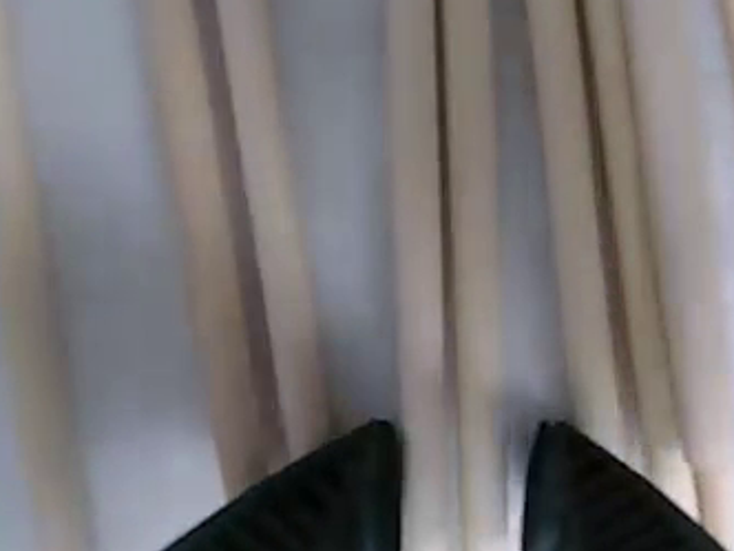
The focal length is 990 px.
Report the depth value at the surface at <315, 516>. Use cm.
Approx. 10.9 centimeters
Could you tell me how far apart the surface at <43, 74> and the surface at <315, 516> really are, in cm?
Approx. 6.1 centimeters
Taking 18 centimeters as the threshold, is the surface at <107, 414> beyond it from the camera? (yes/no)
No
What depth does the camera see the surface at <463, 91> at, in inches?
Approx. 4.7 inches
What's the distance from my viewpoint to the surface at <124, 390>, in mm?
Approx. 128 millimeters
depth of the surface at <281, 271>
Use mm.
Approx. 126 millimeters
